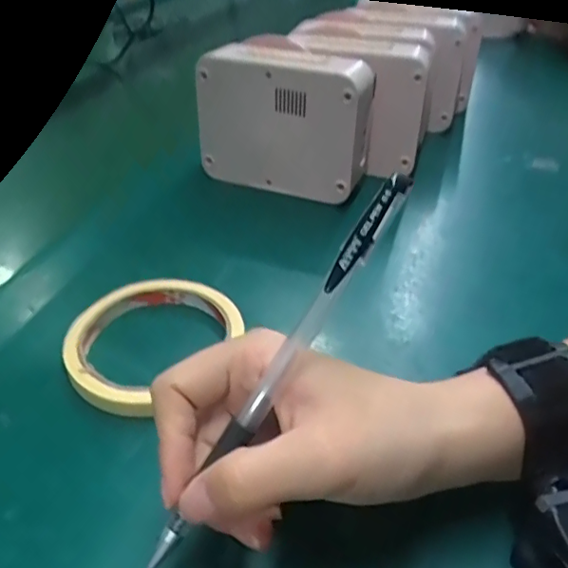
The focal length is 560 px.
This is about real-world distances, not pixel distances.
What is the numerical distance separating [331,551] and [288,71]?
0.993 ft

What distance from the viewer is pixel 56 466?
9.76 inches

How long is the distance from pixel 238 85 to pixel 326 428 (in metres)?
0.305

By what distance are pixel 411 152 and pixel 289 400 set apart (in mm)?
306

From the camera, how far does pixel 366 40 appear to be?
1.394 feet

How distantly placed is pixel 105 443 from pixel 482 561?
16.5 cm

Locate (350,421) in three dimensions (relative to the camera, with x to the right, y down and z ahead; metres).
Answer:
(0.022, 0.045, 0.183)

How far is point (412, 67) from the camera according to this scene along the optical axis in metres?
0.407

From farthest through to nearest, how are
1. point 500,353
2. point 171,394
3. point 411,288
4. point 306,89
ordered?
point 411,288
point 306,89
point 500,353
point 171,394

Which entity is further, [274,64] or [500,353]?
[274,64]

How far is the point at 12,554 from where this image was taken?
21.4cm

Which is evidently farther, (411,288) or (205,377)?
(411,288)

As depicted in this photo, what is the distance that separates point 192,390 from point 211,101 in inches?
11.42

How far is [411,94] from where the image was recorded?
413mm

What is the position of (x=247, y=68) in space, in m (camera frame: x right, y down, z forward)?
(-0.026, -0.154, 0.404)

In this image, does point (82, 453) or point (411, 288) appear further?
point (411, 288)

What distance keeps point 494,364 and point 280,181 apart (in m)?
0.264

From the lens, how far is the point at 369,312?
0.862 m

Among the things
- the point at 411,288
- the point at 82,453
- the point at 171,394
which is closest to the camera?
the point at 171,394

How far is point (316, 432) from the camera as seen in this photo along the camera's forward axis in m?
0.178

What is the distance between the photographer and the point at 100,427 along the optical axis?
0.262 meters

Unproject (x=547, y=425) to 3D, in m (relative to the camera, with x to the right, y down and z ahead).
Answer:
(0.097, 0.052, 0.209)

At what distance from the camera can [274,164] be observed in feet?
1.432
